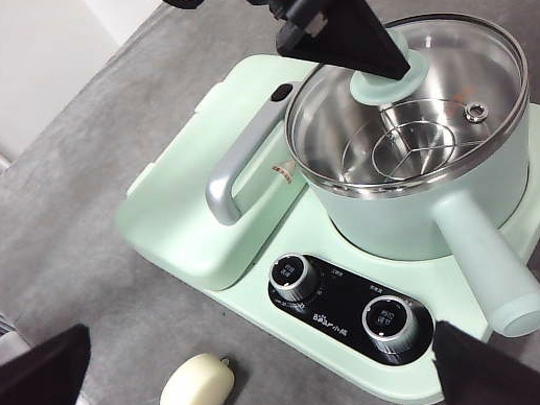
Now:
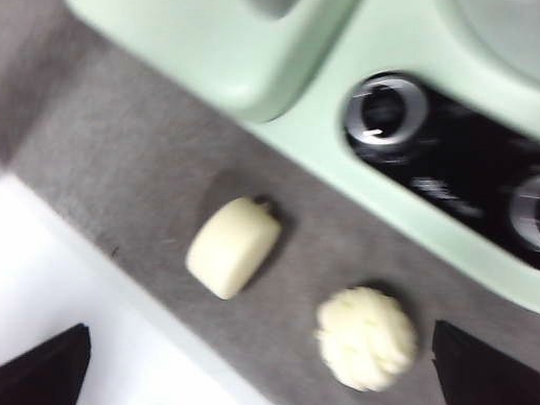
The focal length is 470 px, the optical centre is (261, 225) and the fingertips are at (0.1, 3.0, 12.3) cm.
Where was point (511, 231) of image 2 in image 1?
[366, 340]
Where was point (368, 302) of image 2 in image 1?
out of view
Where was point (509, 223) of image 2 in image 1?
[364, 335]
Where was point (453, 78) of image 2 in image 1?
[334, 256]
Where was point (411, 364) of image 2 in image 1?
out of view
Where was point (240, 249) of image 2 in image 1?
[199, 385]
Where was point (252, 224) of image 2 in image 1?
[209, 368]
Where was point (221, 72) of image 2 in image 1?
[196, 256]
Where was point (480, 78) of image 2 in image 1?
[348, 255]
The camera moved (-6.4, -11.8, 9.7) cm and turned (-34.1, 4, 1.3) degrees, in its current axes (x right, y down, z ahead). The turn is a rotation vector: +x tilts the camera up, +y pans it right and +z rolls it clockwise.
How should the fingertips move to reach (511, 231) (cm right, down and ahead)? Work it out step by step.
Same point in image 1: (366, 340)
Lens distortion: small
With the camera's turn undone = (366, 340) rotated by (34.1, -4, -1.3) degrees = (334, 49)
Parallax in y = 49 − 231 = -182 px
Pixels from centre = 49 − 225 = -176 px
Depth = (focal length × move down − pixels from centre × move ahead) / parallax = (470 × (-11.8) − (-176) × 9.7) / (-182) = (-5546 − (-1707.2)) / (-182) = -3838.8 / (-182) = 21.1 cm
Right of the camera = (x − centre x) × depth / focal length = (511 − 261) × 21.1 / 470 = 11.2 cm
Down from the camera = (y − centre y) × depth / focal length = (231 − 225) × 21.1 / 470 = 0.3 cm
Offset = (right, down, depth) − fingertips = (11.2, 0.3, 21.1) − (0.1, 3.0, 12.3) = (11.1, -2.7, 8.8) cm
Is that point where the fingertips would close? no
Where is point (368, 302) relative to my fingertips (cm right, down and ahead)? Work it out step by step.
Same point in image 1: out of view, so can't triangulate
Estimated depth ≈ 26.8 cm
Right of the camera = (x − centre x) × depth / focal length = (368 − 261) × 26.8 / 470 = 6.1 cm
Down from the camera = (y − centre y) × depth / focal length = (302 − 225) × 26.8 / 470 = 4.4 cm
Offset = (right, down, depth) − fingertips = (6.1, 4.4, 26.8) − (0.1, 3.0, 12.3) = (6.0, 1.4, 14.5) cm
Is that point where the fingertips would close? no
